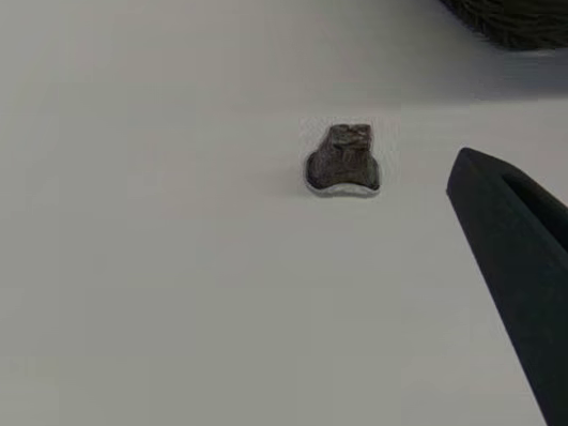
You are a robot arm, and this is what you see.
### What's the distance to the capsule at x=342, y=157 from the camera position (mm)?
Around 320 mm.

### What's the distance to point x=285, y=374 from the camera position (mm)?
Around 251 mm.

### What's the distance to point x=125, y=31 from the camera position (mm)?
Around 412 mm.

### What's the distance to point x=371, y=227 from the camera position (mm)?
Around 309 mm.

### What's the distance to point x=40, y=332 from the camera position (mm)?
Around 251 mm.

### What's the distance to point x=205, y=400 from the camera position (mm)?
Around 239 mm.

